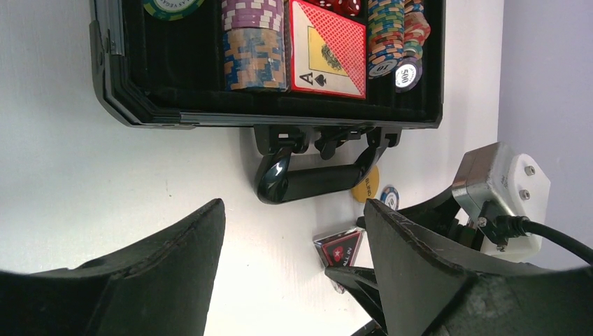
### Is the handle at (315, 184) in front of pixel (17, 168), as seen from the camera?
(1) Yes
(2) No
2

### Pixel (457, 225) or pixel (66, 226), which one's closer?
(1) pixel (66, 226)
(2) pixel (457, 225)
1

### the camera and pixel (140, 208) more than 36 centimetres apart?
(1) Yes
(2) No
2

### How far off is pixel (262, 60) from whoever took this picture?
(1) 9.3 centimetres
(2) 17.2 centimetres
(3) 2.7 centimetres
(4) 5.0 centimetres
2

